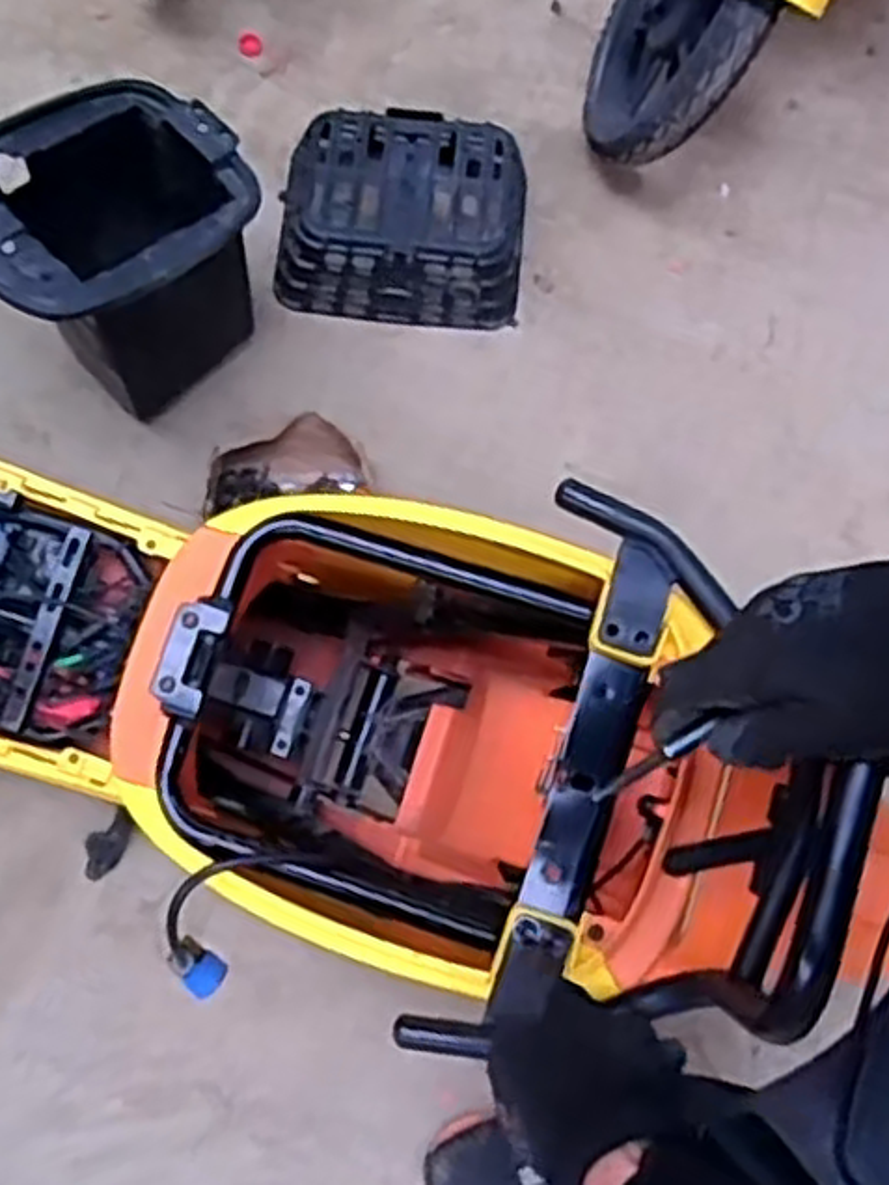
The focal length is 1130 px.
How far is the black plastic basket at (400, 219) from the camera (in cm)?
143.0
